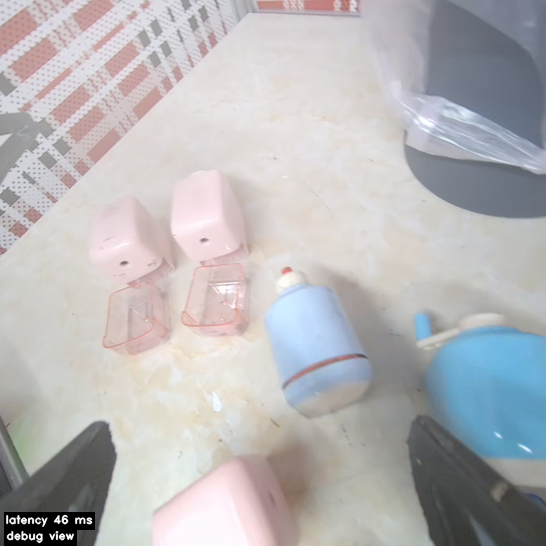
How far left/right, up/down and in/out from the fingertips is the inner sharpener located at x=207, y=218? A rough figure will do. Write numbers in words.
left by two inches / up by zero inches / forward by eight inches
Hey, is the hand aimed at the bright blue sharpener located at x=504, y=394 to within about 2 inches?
no
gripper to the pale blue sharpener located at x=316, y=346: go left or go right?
right
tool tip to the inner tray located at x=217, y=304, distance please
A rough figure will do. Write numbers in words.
nine inches
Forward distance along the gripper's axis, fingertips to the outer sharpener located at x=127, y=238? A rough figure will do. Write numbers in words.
eight inches
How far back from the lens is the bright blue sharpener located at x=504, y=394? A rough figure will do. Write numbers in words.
six inches
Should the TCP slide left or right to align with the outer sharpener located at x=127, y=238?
left
